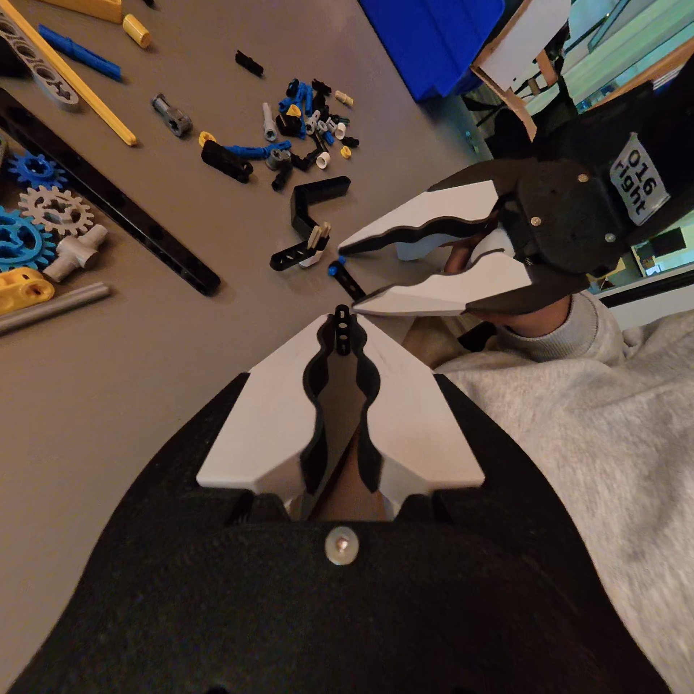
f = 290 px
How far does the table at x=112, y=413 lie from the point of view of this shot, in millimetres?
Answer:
95 millimetres.
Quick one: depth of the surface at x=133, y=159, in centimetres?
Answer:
12.1 centimetres.
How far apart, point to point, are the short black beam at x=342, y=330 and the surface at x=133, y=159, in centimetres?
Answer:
11.4 centimetres.
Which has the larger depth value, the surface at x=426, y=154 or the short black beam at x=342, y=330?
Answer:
The surface at x=426, y=154.
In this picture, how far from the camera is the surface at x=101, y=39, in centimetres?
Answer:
12.6 centimetres.
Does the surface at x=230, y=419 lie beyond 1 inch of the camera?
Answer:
Yes.
